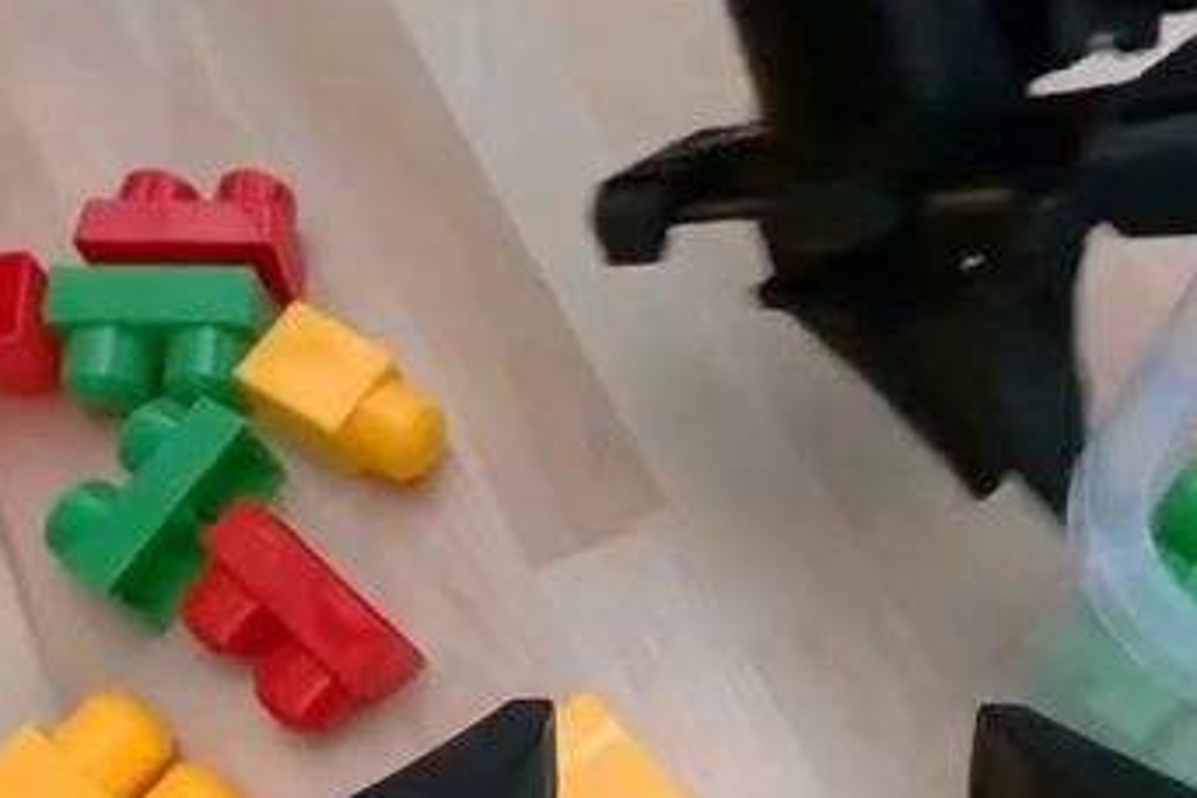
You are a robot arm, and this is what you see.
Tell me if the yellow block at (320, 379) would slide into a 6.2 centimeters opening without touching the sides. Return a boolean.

true

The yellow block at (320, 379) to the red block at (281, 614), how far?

around 7.3 centimeters

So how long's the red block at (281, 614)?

around 6.4 centimeters

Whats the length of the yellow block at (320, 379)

around 6.3 centimeters

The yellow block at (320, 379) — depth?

around 33.5 centimeters

